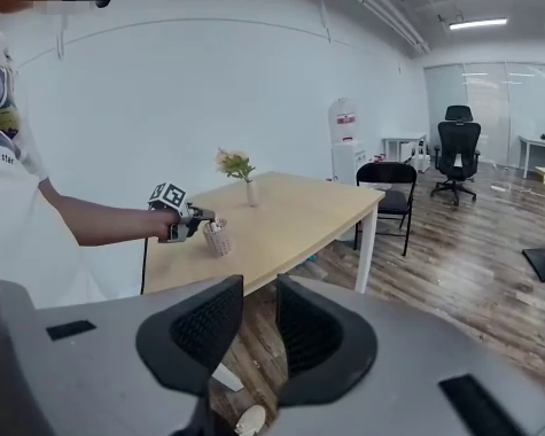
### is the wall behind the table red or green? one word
White

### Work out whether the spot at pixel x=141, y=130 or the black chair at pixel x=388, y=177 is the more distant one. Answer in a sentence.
My answer is the black chair at pixel x=388, y=177.

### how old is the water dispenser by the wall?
Can't tell its age from the photo.

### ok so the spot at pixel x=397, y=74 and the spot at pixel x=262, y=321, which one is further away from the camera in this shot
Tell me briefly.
Looks like the spot at pixel x=397, y=74.

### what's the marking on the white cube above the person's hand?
It has black-and-white square fiducial-style tags on its faces.

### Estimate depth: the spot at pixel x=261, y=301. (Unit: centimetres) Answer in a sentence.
Its depth is about 122.0 centimeters.

